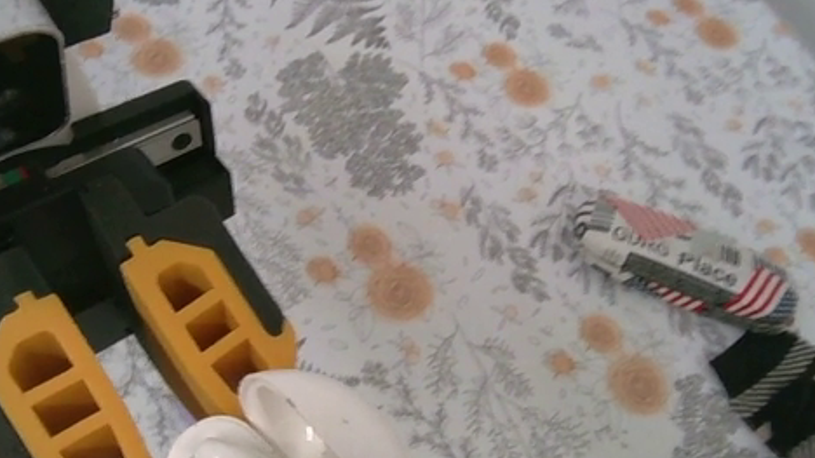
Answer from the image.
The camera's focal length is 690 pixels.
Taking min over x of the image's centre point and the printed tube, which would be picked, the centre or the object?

The centre

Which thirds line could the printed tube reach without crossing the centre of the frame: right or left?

Right

